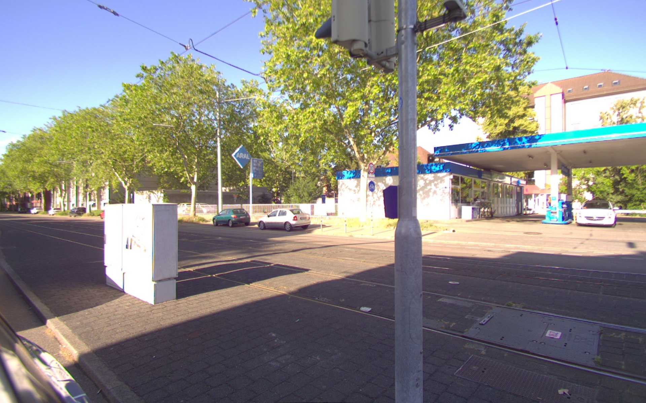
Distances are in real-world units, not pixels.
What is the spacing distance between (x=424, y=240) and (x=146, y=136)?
27103 mm

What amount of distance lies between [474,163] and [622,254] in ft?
59.0

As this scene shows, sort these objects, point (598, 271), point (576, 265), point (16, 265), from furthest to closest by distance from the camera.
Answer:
point (16, 265) → point (576, 265) → point (598, 271)

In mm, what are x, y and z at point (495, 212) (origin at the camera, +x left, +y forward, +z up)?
(-14090, 26678, -930)

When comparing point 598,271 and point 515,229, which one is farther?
point 515,229

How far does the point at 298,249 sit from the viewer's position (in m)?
10.4

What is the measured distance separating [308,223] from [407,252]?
1237 centimetres

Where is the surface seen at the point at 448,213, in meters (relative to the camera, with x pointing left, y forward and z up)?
(-8.84, 22.75, -0.86)

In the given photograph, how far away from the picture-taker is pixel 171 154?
117 feet

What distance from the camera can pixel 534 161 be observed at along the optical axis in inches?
1039

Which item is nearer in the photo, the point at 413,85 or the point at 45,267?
the point at 413,85

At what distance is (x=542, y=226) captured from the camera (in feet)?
61.2

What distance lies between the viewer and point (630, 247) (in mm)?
11464

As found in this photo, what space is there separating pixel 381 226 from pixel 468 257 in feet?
37.2

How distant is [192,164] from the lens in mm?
36570

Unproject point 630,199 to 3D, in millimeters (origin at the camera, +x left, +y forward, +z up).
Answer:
(-38612, 41492, 136)

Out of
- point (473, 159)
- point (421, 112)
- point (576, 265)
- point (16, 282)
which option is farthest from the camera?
point (473, 159)

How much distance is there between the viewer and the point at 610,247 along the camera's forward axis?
11.6 metres

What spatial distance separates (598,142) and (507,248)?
11.8 metres

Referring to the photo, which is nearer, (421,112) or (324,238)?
(421,112)

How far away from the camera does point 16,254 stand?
411 inches

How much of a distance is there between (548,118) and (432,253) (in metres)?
51.8

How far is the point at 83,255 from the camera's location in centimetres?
960
